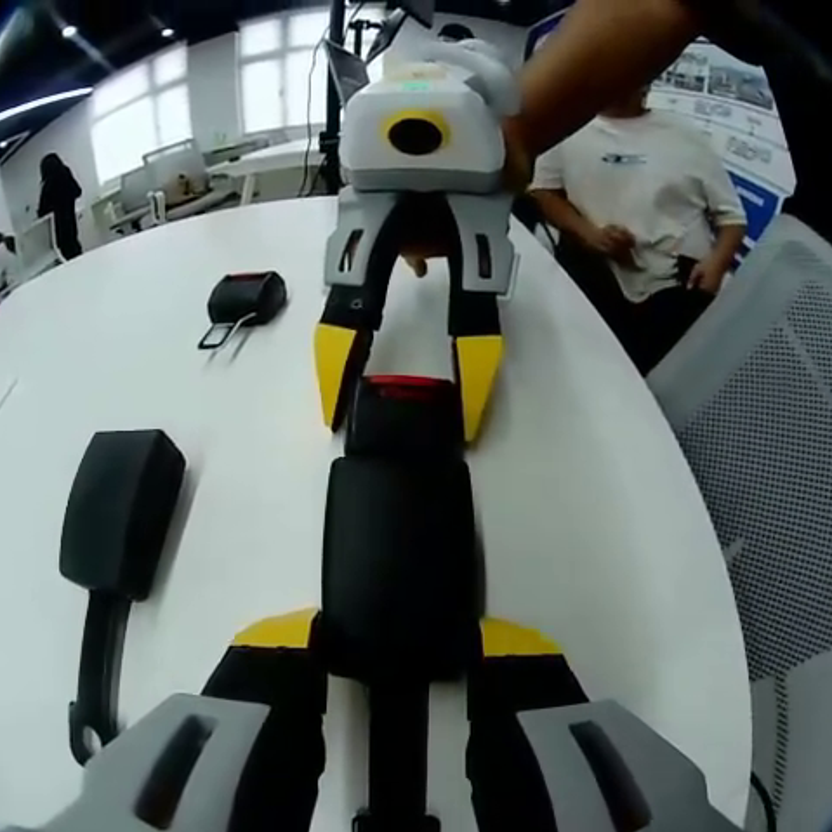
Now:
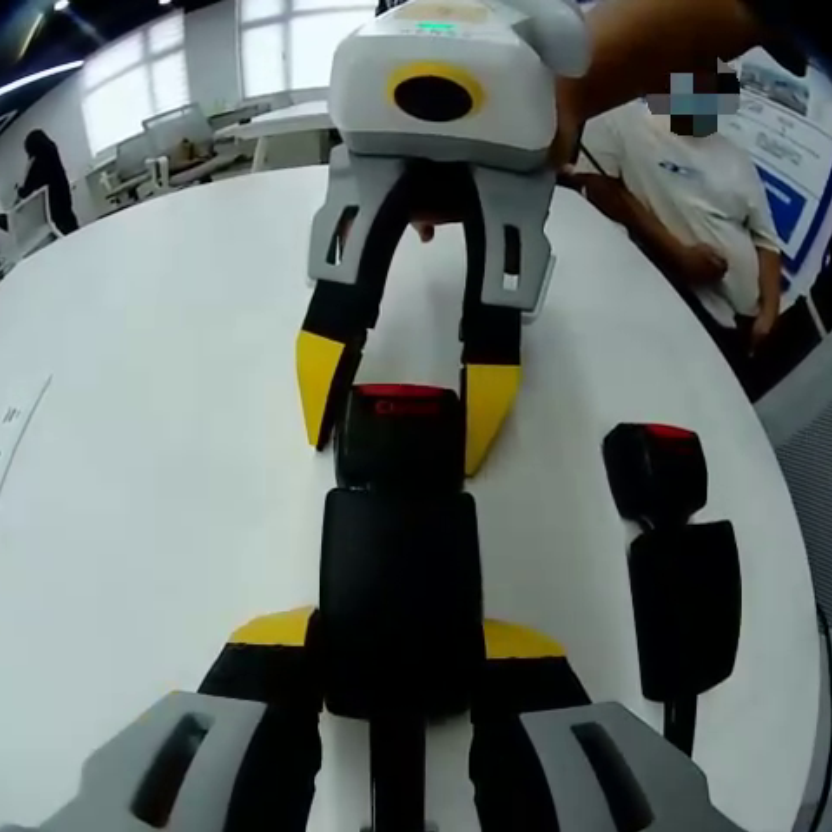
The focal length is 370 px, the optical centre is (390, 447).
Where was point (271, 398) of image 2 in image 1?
[122, 392]
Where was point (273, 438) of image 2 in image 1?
[111, 417]
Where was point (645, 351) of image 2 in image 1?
hidden
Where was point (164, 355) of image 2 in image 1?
[79, 366]
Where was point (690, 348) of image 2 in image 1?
[555, 331]
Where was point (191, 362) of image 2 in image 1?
[91, 370]
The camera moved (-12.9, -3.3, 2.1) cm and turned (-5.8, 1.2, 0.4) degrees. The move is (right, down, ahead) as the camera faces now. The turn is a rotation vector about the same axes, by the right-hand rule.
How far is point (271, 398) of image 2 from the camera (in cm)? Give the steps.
Same point in image 1: (122, 392)
Lens distortion: too large to triangulate
Depth ≈ 17.1 cm
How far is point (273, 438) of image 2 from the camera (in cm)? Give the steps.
Same point in image 1: (111, 417)
Lens distortion: too large to triangulate
Depth ≈ 15.8 cm
